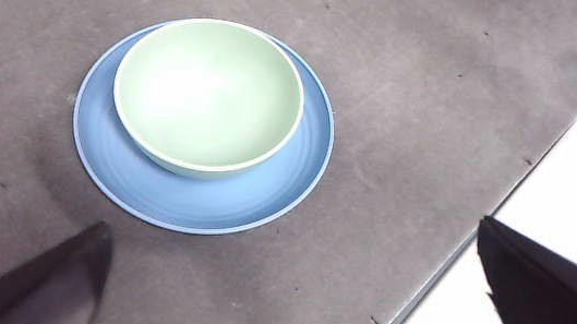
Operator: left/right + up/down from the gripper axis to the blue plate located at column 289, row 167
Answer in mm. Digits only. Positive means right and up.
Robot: -7, -107
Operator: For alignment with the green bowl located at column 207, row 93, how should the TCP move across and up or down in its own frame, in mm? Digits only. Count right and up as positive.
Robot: -78, -61
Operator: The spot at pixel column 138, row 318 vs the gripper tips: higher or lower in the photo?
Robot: lower
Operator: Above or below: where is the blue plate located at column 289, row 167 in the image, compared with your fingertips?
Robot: above
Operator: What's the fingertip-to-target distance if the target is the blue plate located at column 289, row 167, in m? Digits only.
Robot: 0.271
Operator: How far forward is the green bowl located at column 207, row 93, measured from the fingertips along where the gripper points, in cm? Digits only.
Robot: 29.9
